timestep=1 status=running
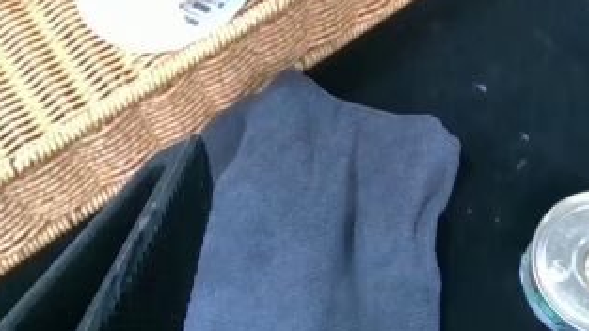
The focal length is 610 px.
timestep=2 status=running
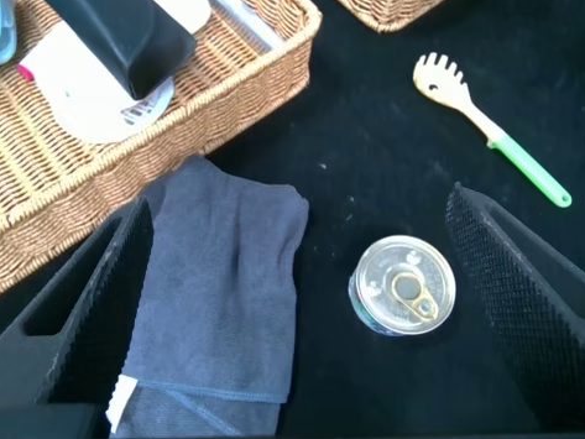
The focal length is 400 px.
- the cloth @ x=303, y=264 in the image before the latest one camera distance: 28.0 cm.
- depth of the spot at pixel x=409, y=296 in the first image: 27.8 cm.
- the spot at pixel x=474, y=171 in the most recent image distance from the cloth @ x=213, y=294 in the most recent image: 24.2 cm.
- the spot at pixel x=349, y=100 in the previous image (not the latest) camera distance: 33.5 cm.
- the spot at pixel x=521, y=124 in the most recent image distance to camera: 37.4 cm.
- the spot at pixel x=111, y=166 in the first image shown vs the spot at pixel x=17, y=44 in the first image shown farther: The spot at pixel x=17, y=44 in the first image shown.
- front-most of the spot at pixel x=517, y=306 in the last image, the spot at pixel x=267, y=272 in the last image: The spot at pixel x=517, y=306 in the last image.
